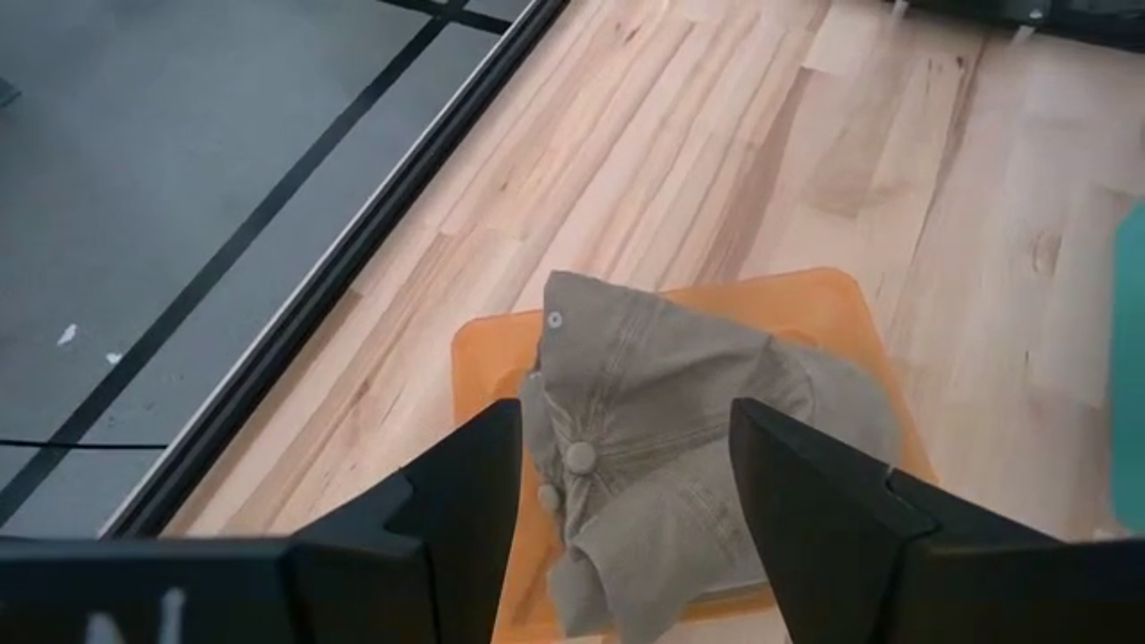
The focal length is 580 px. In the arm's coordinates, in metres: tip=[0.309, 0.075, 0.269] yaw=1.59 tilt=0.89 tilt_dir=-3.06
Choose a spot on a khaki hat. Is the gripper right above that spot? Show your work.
Khaki hat: at (650, 364)
Where the gripper would land: (633, 557)
Offset right in the picture ≈ 0.013 m
Offset up in the picture ≈ 0.090 m
Picture right, in the arm's axes = (cos(yaw), sin(yaw)) = (cos(1.59), sin(1.59)) = (-0.019, 1.000)
Picture up, in the arm's axes = (-sin(yaw), cos(yaw)) = (-1.000, -0.019)
Move = offset right * picture right + offset up * picture up = 0.013 * (-0.019, 1.000) + 0.090 * (-1.000, -0.019) = (-0.090, 0.011) m
Goal = tip + move = (0.309, 0.075) + (-0.090, 0.011) = (0.219, 0.086) m
Length of the move = sqrt((-0.090)^2 + 0.011^2) = 0.091 m
Lined up (within 0.02 m)? 0.091 >= 0.02, so no
